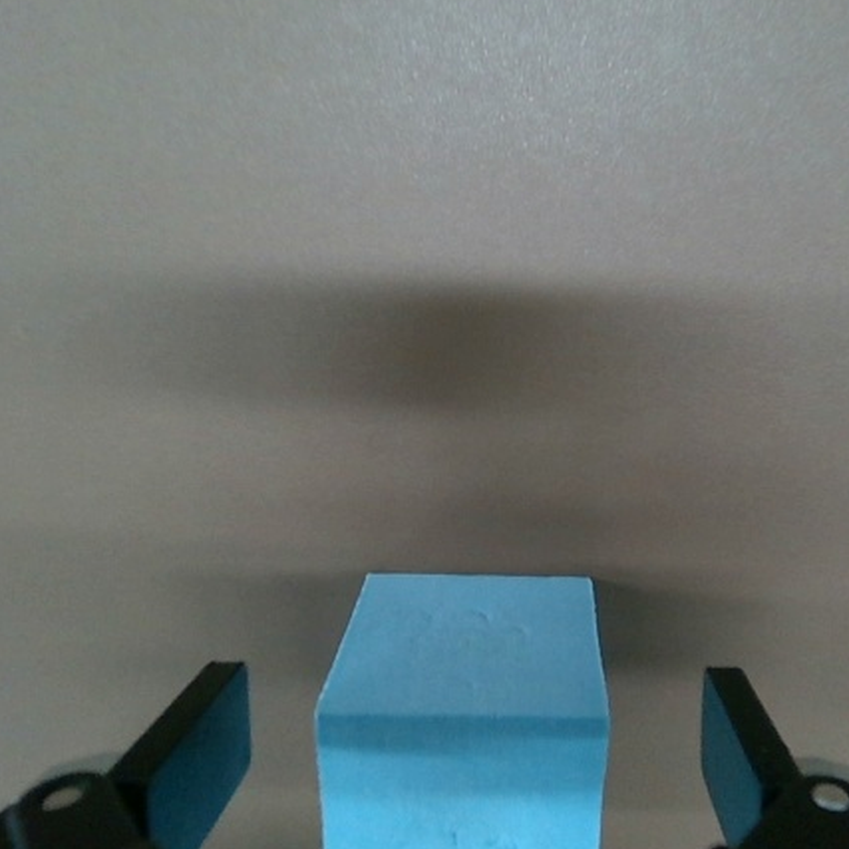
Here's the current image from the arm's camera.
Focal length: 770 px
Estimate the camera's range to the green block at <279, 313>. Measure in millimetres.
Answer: I'd need a view that shows the green block, and this one doesn't.
Is there a blue block in view? True or false?
Answer: true
